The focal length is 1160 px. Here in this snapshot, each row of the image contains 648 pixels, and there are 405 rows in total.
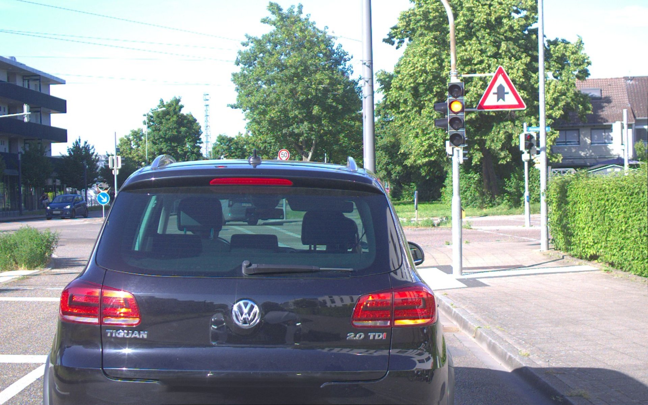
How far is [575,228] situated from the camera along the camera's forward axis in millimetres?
21850

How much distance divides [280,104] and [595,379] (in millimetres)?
59465

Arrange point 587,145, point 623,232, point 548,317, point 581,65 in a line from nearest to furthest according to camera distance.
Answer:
1. point 548,317
2. point 623,232
3. point 581,65
4. point 587,145

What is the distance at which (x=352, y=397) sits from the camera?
4.58m

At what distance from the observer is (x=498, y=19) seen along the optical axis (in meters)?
49.2

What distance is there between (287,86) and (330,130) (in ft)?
16.0

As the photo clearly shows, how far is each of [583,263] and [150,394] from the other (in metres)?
17.2

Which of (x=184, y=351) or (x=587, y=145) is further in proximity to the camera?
(x=587, y=145)

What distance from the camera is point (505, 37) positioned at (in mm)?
50784

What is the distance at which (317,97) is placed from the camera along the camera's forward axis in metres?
67.0

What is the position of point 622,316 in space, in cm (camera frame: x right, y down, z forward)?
(329, 129, 1264)

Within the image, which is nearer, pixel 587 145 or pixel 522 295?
pixel 522 295

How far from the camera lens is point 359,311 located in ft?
15.5

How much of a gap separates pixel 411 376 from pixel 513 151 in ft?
148

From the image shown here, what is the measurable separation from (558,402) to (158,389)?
4546 mm

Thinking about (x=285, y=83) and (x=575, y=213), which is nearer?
(x=575, y=213)

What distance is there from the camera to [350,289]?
4.73 m

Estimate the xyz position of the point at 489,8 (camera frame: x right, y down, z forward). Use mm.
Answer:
(7146, -8018, 49176)

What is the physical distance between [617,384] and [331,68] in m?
58.6

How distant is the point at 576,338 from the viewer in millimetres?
10988

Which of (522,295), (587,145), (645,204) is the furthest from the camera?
(587,145)

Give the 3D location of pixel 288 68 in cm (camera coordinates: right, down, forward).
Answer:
(-193, -754, 6742)

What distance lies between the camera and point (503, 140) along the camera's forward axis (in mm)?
49108
